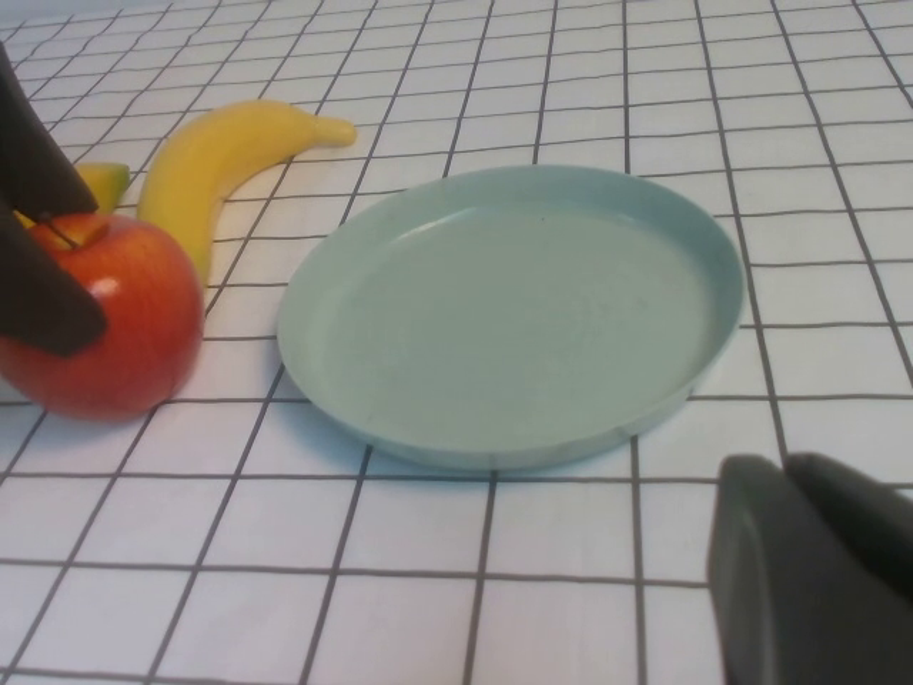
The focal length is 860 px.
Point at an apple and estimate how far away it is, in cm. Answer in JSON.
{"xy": [124, 260], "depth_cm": 32.1}
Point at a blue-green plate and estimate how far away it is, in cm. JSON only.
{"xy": [515, 317], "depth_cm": 36.7}
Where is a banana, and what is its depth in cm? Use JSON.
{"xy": [238, 139], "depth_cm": 46.6}
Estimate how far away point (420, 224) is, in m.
0.427
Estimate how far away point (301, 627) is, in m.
0.270
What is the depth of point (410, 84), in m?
0.576
